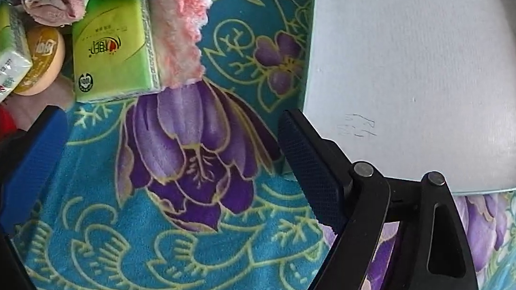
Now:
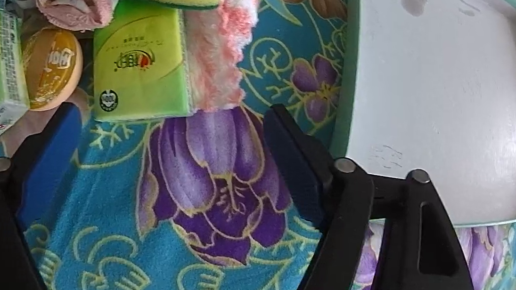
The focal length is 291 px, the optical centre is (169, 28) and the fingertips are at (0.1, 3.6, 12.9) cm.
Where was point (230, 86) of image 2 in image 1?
[191, 64]
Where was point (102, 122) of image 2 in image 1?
[85, 104]
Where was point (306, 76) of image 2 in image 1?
[268, 52]
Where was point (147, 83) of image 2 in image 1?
[115, 64]
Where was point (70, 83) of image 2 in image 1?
[52, 66]
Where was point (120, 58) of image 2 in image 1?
[93, 45]
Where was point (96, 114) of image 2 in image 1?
[77, 95]
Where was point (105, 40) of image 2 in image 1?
[81, 31]
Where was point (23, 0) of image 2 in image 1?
[16, 5]
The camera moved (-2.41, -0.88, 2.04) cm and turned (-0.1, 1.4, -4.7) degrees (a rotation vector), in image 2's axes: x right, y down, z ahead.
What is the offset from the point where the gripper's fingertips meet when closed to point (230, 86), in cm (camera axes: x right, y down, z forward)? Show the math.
In image 1: (191, 64)
Lens distortion: small
With the camera's turn undone = (191, 64) rotated by (0.1, -1.4, 4.7) degrees = (181, 65)
Disparity in x = 181 - 230 = -49 px
Pixels from centre = 181 - 169 = 12 px
Depth = (focal length * move right - pixels from centre * move ahead) / disparity = (291 * (-2.41) - 12 * 2.04) / (-49) = (-701.31 - 24.48) / (-49) = -725.79 / (-49) = 14.8 cm
Right of the camera ≈ 3.2 cm
Down from the camera ≈ 3.1 cm
From the fingertips = (right, down, depth) - fingertips = (3.2, 3.1, 14.8) - (0.1, 3.6, 12.9) = (3.1, -0.5, 1.9) cm
Between the fingers? no
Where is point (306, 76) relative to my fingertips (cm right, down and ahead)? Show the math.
In image 1: (268, 52)
Lens distortion: too large to triangulate
Depth by eye ≈ 15.6 cm
Right of the camera ≈ 8.0 cm
Down from the camera ≈ 2.9 cm
From the fingertips = (right, down, depth) - fingertips = (8.0, 2.9, 15.6) - (0.1, 3.6, 12.9) = (7.9, -0.7, 2.7) cm
Between the fingers? no
